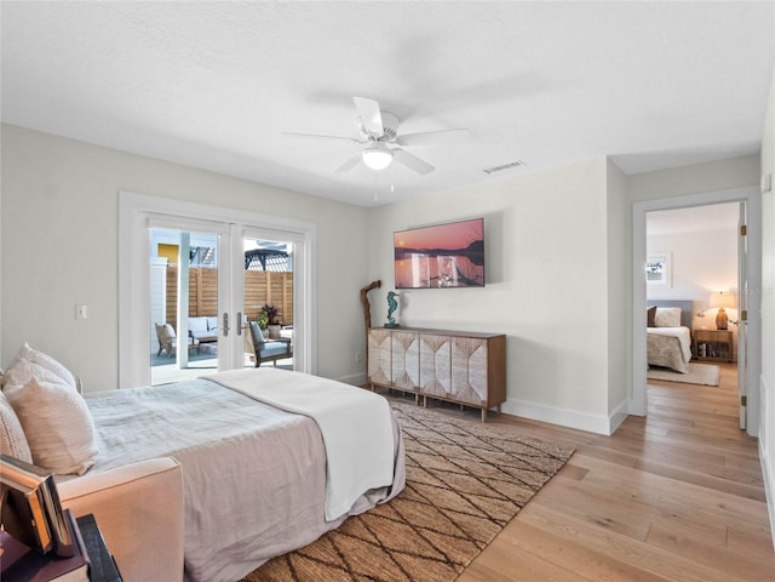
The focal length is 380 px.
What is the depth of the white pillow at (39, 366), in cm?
192.9
